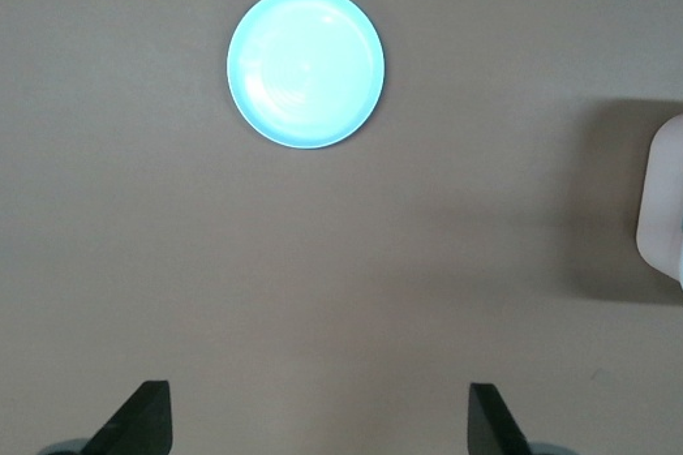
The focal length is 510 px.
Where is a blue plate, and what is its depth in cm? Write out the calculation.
Pixel: (305, 65)
Opposite edges: (235, 103), (376, 32)
Apparent size = √((376 − 235)² + (103 − 32)²) = 158 px
Real size ≈ 18.6 cm
Depth = focal length × real size / apparent size = 510 × 18.6 / 158 = 60.0 cm
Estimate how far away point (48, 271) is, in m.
0.651
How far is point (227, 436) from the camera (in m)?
0.688
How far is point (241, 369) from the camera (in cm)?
67.3
